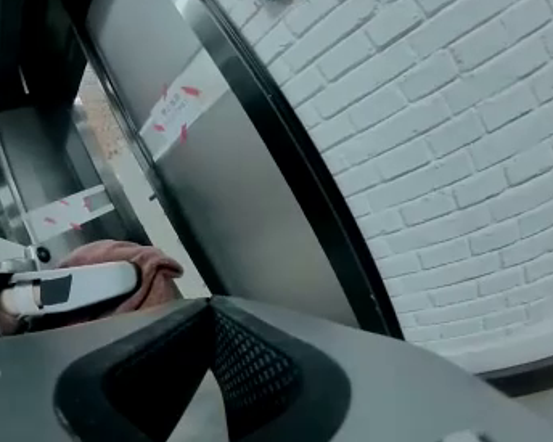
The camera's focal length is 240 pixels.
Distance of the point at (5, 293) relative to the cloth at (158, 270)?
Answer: 12.4 cm
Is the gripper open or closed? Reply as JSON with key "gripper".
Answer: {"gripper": "open"}
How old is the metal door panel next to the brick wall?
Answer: I can't tell its age from a photo.
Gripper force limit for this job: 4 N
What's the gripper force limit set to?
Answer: 4 N
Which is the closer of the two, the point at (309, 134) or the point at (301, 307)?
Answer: the point at (309, 134)
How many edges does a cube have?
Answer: A cube has 12 edges.
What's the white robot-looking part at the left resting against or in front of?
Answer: It's in front of a bunched-up pinkish-brown cloth.
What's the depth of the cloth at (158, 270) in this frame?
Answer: 17.2 cm
